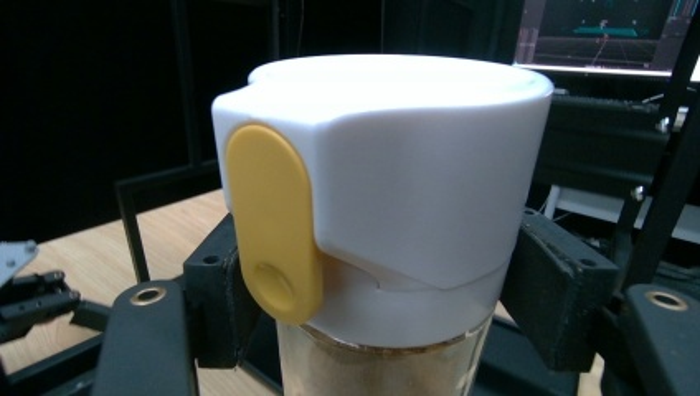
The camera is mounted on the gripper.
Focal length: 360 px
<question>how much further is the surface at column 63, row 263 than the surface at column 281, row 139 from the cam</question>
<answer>34.1 cm</answer>
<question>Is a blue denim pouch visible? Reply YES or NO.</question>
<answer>NO</answer>
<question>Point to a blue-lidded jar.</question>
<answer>no blue-lidded jar in this image</answer>
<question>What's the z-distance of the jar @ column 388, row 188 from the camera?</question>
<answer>5.5 cm</answer>
